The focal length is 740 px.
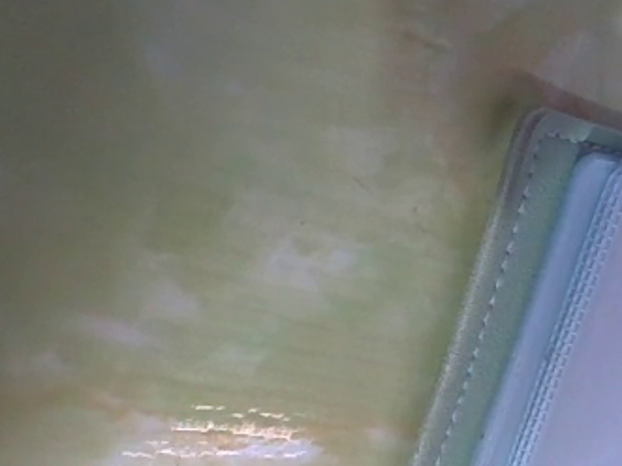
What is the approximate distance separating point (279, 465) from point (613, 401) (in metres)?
0.065

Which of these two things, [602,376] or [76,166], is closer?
[76,166]

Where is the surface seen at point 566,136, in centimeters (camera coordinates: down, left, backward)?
(-1.5, -3.9, -11.4)

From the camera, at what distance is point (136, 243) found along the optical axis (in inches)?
3.68

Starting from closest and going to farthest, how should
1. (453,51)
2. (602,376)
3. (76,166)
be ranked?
(76,166) → (453,51) → (602,376)

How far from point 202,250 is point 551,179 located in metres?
0.054

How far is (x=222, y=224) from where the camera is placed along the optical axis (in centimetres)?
9.8

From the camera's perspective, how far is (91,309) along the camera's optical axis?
9.3 centimetres

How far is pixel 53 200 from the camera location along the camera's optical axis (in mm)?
87

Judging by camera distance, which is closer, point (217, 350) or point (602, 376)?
point (217, 350)

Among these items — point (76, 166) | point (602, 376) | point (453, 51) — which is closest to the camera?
point (76, 166)

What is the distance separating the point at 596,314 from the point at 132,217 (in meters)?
0.079

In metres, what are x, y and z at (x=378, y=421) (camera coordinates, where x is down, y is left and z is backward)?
(0.032, -0.011, -0.122)

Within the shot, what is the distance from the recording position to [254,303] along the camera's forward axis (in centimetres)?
10.4

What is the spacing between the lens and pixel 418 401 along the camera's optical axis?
0.409ft

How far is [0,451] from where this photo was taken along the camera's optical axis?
0.304 ft

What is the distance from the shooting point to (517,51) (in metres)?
0.113

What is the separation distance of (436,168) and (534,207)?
1.6 centimetres

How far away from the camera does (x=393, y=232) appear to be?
11.2cm

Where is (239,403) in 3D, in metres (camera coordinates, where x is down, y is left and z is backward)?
(0.025, 0.011, -0.108)

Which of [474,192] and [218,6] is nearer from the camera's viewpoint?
[218,6]

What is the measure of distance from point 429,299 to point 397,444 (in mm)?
27
